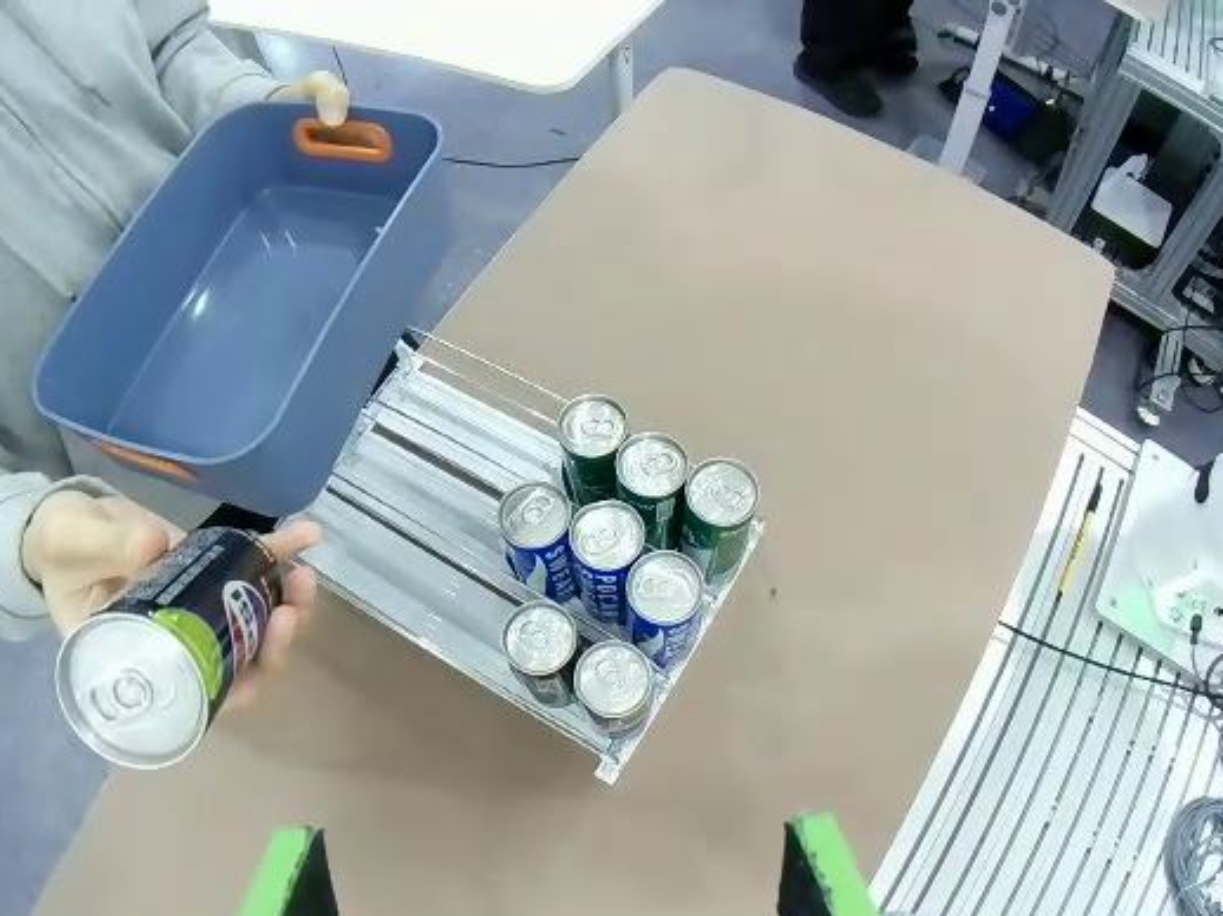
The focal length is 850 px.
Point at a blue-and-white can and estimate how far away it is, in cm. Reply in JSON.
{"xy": [537, 508], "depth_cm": 58.4}
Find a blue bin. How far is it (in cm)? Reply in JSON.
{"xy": [220, 352], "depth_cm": 57.4}
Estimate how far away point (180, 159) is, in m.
0.530
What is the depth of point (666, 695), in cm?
67.4
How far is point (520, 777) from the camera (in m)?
0.663
